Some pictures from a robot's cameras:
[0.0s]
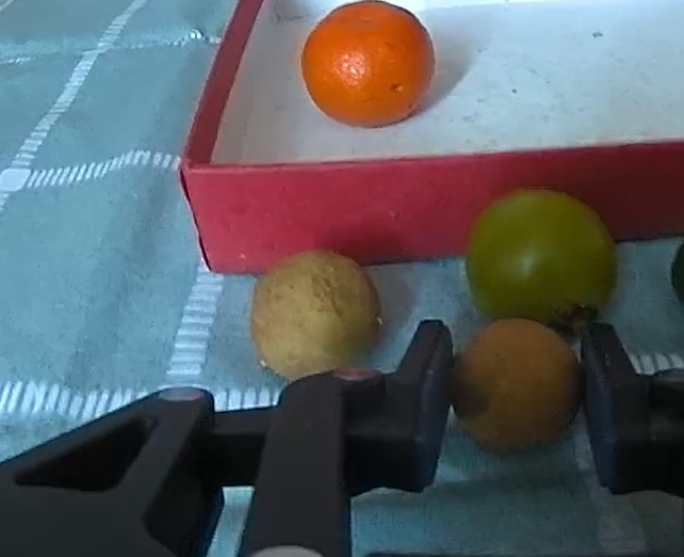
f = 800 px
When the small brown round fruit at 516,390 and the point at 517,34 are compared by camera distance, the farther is the point at 517,34.
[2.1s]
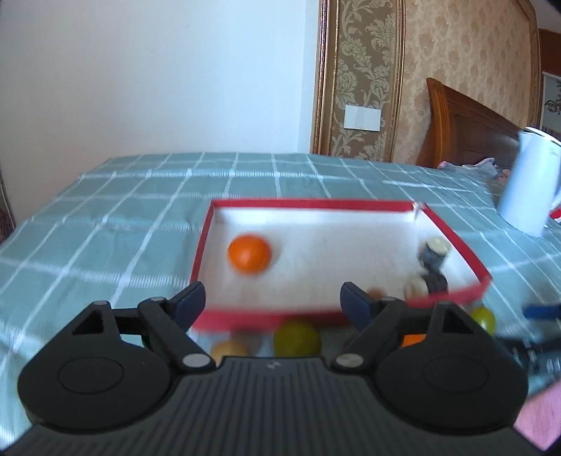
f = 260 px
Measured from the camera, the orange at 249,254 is 24.1 centimetres away.
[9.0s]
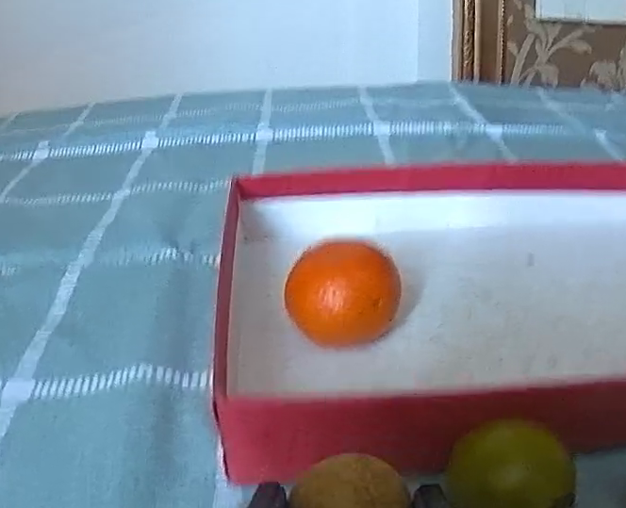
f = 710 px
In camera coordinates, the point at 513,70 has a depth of 93.1 centimetres.
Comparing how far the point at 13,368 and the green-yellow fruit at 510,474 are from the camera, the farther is the point at 13,368.
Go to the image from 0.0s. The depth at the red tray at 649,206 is 19.2 centimetres.
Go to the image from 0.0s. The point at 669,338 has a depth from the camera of 17.4 centimetres.
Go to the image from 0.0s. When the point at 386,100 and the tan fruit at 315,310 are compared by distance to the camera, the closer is the tan fruit at 315,310.
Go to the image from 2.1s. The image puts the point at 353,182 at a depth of 52.5 centimetres.
